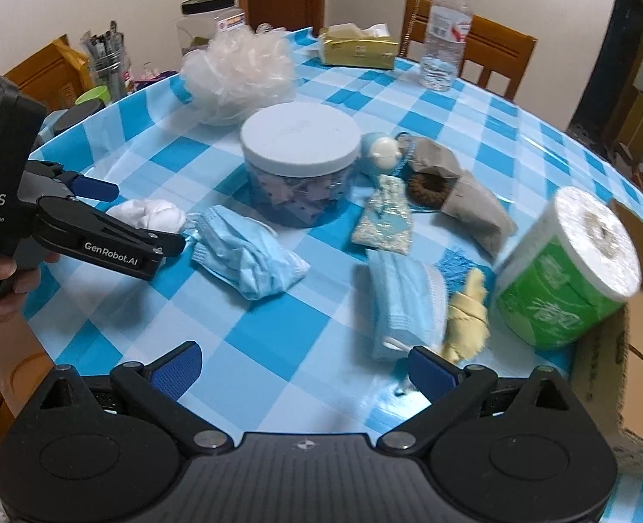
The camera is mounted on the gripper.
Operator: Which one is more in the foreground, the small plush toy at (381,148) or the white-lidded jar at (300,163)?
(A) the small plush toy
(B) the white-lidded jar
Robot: B
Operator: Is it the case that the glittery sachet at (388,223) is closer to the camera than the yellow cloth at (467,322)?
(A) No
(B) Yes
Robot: A
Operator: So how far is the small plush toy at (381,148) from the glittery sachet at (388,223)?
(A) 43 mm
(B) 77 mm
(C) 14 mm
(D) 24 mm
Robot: B
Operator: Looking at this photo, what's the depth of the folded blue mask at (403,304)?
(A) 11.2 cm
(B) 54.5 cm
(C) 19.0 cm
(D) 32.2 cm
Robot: C
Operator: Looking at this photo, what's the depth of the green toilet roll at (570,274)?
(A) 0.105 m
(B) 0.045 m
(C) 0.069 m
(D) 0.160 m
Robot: D
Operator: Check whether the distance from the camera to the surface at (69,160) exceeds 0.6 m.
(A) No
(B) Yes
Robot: A
